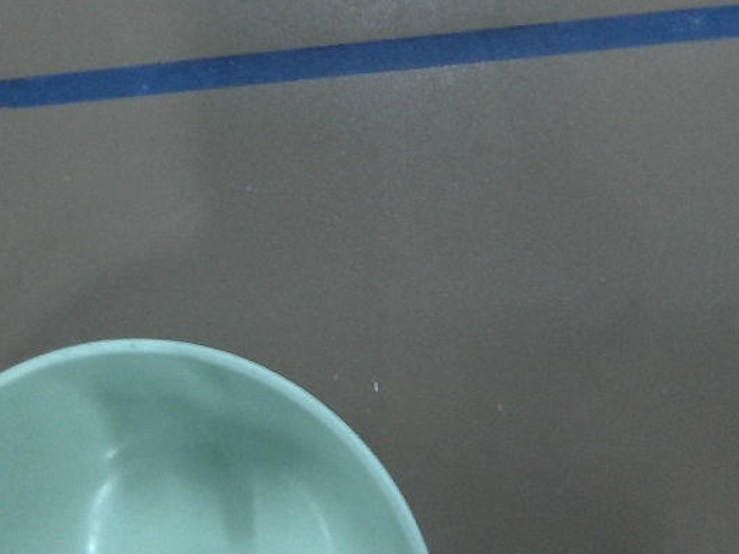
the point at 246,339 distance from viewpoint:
7.8 inches
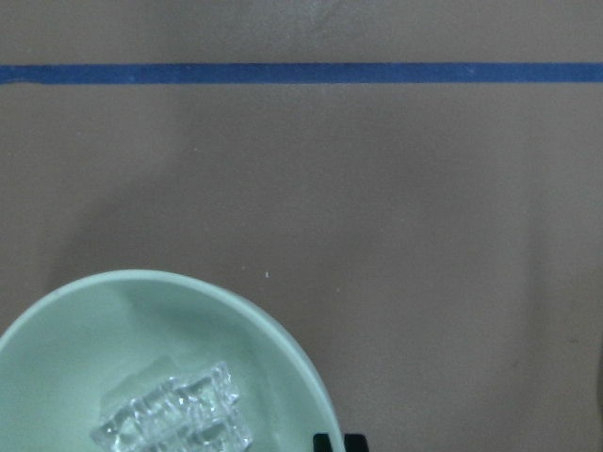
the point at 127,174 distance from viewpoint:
8.6 inches
